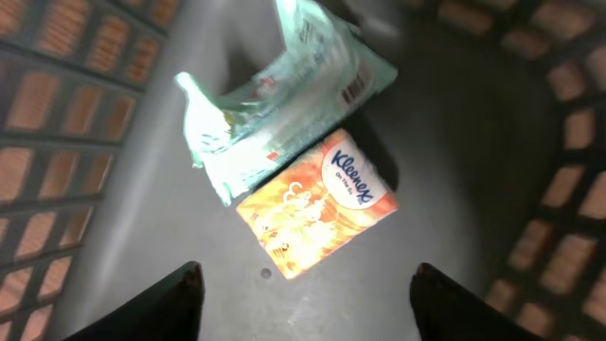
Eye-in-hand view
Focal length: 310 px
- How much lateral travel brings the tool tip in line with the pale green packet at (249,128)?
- 2.7 centimetres to the left
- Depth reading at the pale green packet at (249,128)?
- 14.9 centimetres
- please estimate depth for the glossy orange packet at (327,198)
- 15.5 centimetres
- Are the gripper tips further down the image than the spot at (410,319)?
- no
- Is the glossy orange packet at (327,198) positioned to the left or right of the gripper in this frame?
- right
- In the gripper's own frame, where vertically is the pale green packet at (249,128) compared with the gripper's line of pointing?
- 2.5 centimetres up
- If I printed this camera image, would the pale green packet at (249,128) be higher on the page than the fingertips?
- yes
